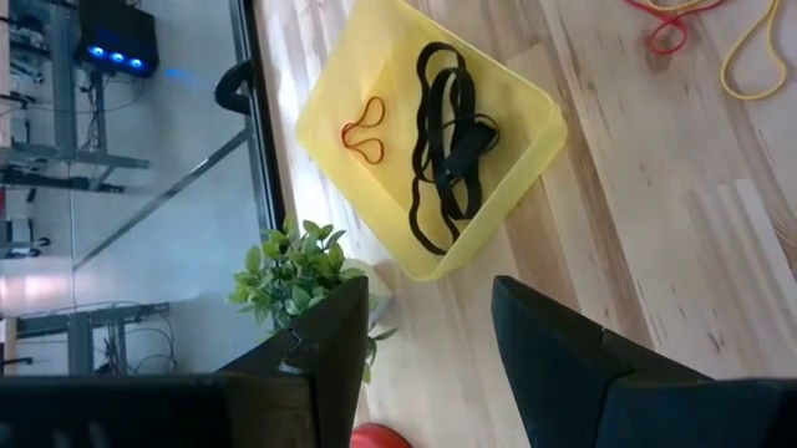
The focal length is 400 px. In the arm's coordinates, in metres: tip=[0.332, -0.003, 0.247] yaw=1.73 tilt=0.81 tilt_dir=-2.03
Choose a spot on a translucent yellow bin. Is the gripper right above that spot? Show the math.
Translucent yellow bin: pixel (511, 187)
Spot straight below the gripper: (636, 273)
Gap right in the image ≈ -0.076 m
Gap up in the image ≈ 0.069 m
Image right, in the arm's axes = (cos(yaw), sin(yaw)) = (cos(1.73), sin(1.73)) = (-0.159, 0.987)
Image up, in the arm's axes = (-sin(yaw), cos(yaw)) = (-0.987, -0.159)
Move = gap right × image right + gap up × image up = -0.076 × (-0.159, 0.987) + 0.069 × (-0.987, -0.159) = (-0.056, -0.086) m
Goal = tip + move = (0.332, -0.003) + (-0.056, -0.086) = (0.276, -0.089) m
Length of the move = √((-0.056)² + (-0.086)²) = 0.103 m
Lined up (within 0.02 m)? 0.103 ≥ 0.02, so no
